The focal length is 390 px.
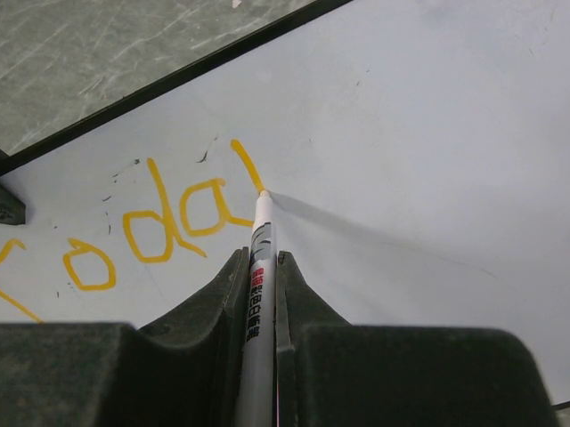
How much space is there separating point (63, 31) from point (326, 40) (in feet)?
1.512

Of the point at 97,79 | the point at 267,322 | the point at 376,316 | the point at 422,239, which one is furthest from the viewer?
the point at 97,79

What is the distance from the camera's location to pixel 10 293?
0.697ft

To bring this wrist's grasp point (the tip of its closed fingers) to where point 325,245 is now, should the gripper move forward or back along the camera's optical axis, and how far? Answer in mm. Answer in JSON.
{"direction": "forward", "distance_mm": 49}

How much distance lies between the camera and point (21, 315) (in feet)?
0.721

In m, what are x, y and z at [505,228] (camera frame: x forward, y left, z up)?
(0.193, -0.110, -0.007)

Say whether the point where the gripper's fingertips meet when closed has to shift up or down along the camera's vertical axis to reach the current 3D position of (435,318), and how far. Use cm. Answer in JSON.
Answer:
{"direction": "down", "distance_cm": 4.2}

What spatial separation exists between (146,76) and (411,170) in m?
0.354

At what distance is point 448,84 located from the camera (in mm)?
161

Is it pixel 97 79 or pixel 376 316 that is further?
pixel 97 79

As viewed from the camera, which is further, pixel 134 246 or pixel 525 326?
pixel 525 326

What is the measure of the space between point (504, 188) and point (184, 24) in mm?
383

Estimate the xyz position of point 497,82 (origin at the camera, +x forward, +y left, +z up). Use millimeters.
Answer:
(160, -88, 54)

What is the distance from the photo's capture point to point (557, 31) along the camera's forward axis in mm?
151

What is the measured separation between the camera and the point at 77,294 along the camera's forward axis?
21.3 cm

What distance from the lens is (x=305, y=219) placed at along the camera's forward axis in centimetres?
19.1

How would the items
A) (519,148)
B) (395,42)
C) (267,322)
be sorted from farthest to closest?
(519,148), (395,42), (267,322)

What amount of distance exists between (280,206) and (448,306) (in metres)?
0.113

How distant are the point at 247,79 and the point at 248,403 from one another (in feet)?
0.409

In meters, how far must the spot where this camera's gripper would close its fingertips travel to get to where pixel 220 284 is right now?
0.045

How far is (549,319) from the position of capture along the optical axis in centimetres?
22.2

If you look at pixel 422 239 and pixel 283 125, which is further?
pixel 422 239

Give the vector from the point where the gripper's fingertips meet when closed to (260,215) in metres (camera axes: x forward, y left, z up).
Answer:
(0.017, 0.003, 0.017)

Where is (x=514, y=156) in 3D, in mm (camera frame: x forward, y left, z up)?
(175, -104, 26)

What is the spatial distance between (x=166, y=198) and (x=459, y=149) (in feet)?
0.452

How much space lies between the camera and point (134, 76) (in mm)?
432

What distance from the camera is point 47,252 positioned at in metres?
0.200
